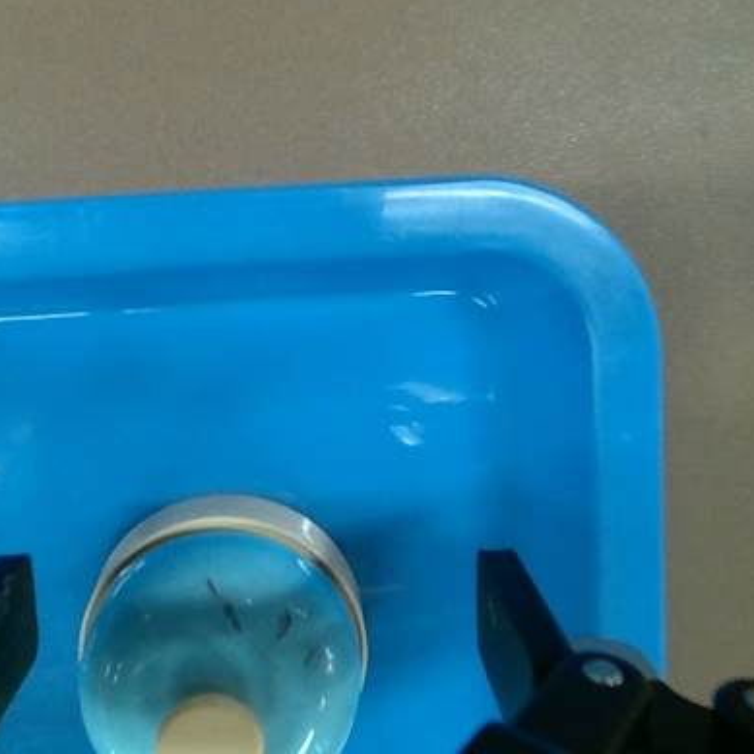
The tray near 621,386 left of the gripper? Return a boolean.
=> false
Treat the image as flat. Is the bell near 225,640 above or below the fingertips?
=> Below.
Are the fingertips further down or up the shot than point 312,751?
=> Up.
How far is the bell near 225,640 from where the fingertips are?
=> Roughly 0.023 metres.
